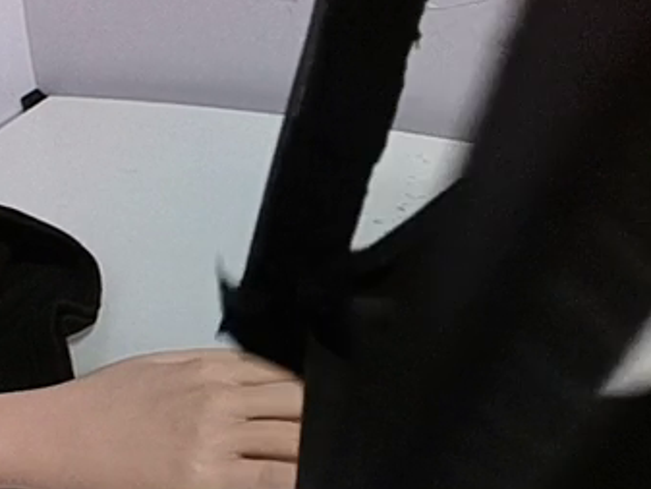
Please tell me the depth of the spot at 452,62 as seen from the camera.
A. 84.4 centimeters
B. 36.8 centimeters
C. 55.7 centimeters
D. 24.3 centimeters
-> C. 55.7 centimeters
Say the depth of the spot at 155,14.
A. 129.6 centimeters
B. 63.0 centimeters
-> B. 63.0 centimeters
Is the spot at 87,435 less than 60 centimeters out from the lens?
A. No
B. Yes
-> B. Yes
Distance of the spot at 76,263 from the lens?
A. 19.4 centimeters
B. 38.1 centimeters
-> B. 38.1 centimeters
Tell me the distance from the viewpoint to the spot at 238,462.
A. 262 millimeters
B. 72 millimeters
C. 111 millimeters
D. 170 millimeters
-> A. 262 millimeters
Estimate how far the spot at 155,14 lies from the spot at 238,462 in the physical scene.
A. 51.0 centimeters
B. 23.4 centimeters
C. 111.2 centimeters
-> A. 51.0 centimeters
